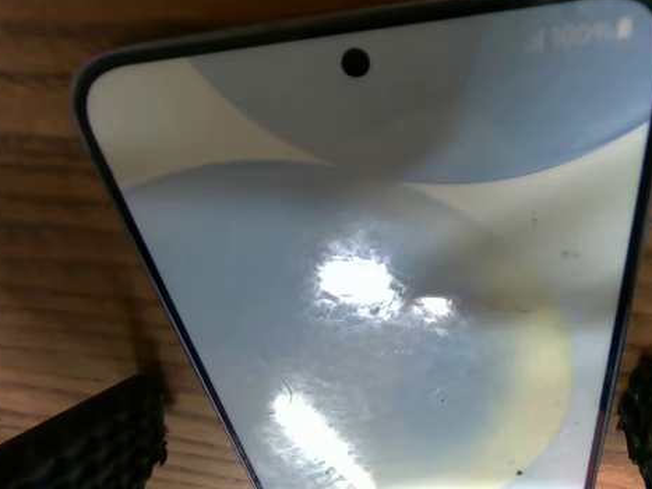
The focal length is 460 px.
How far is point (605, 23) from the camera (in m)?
0.059
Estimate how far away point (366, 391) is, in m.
0.092
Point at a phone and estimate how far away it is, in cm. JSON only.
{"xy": [379, 166], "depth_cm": 7.0}
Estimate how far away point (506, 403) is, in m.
0.090
